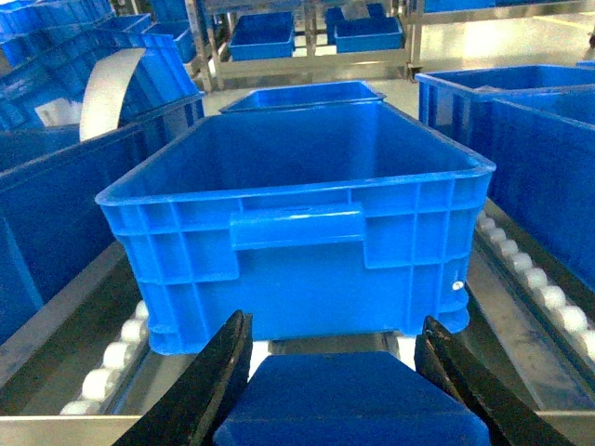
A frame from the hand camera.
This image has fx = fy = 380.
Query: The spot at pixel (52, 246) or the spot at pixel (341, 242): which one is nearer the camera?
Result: The spot at pixel (341, 242) is the nearer one.
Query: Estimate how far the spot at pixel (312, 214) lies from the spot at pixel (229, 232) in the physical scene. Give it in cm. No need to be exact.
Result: Approximately 7 cm.
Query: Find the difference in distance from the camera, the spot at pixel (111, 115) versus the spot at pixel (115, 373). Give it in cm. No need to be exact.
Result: I'd say 26 cm.
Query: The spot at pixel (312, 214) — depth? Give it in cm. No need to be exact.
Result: Its depth is about 28 cm.
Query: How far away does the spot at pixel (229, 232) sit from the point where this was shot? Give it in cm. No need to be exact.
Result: Estimated at 30 cm.
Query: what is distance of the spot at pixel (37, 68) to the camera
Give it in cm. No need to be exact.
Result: The depth is 68 cm.
